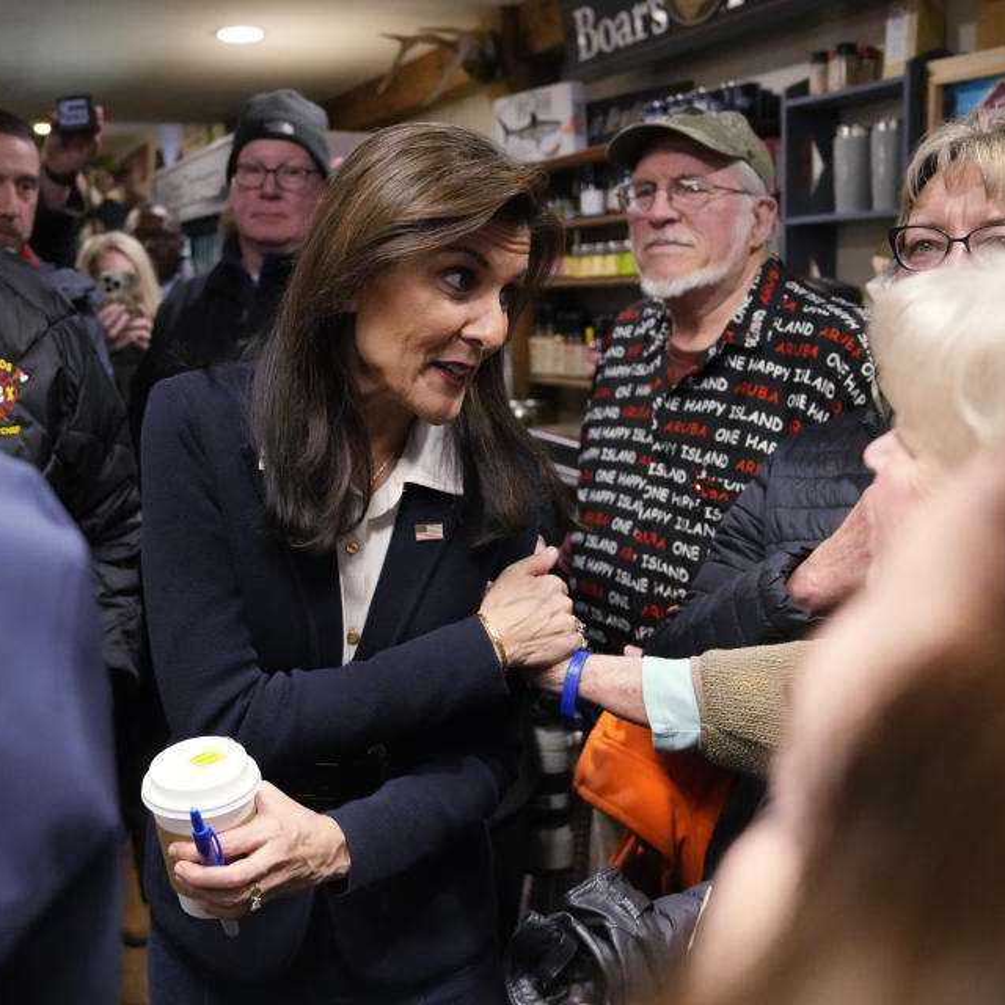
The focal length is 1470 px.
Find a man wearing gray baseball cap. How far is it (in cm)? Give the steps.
Pixel: (691, 429)
Endpoints: (635, 850), (735, 115)
Apparent size = √((735 - 635)² + (850 - 115)²) = 742 px
Actual size ≈ 91.5 cm
Depth = focal length × actual size / apparent size = 1470 × 91.5 / 742 = 181.3 cm
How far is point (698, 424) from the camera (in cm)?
176.3
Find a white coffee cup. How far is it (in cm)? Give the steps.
Pixel: (198, 789)
Endpoints: (171, 888), (219, 737)
Apparent size = √((219 - 171)² + (888 - 737)²) = 158 px
Actual size ≈ 11.6 cm
Depth = focal length × actual size / apparent size = 1470 × 11.6 / 158 = 107.9 cm
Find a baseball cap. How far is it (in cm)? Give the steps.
Pixel: (699, 131)
Endpoints: (614, 135), (767, 148)
Apparent size = √((767 - 614)² + (148 - 135)²) = 154 px
Actual size ≈ 20.1 cm
Depth = focal length × actual size / apparent size = 1470 × 20.1 / 154 = 191.9 cm
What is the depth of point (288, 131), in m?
2.319
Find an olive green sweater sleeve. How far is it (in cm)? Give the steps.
Pixel: (745, 702)
Endpoints: (727, 767), (759, 646)
Apparent size = √((759 - 727)² + (767 - 646)²) = 125 px
Actual size ≈ 10.2 cm
Depth = focal length × actual size / apparent size = 1470 × 10.2 / 125 = 120.0 cm
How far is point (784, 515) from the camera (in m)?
1.458
